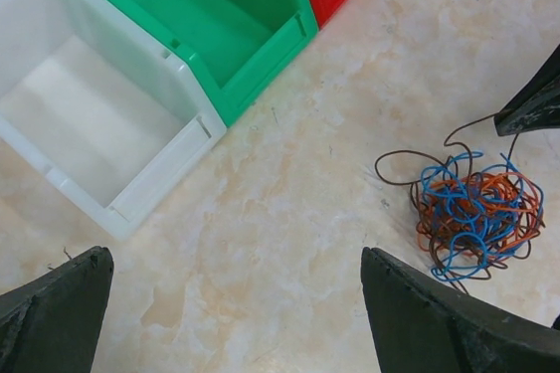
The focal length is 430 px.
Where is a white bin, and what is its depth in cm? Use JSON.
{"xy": [89, 96], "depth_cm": 36.7}
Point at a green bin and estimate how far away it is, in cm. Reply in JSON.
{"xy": [226, 14], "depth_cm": 39.6}
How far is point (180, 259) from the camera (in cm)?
34.2
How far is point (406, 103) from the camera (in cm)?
38.7
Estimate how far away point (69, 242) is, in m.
0.339
